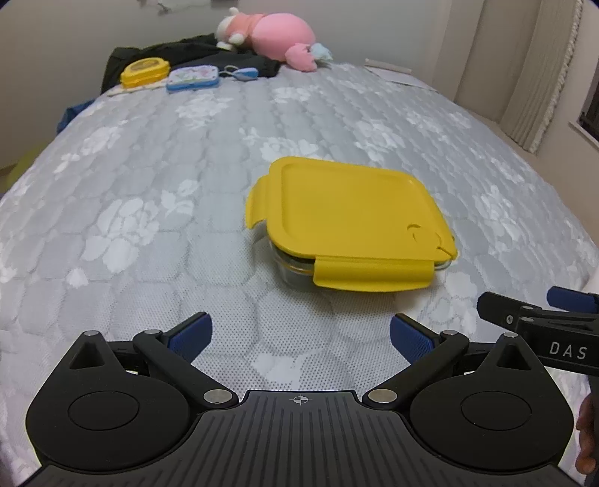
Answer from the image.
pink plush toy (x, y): (273,33)
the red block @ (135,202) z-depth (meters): No red block in this image
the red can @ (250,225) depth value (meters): Not in frame
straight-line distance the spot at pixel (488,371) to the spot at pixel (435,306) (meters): 0.231
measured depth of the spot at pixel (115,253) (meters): 0.264
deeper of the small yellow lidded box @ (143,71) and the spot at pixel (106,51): spot at pixel (106,51)
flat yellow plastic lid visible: Yes
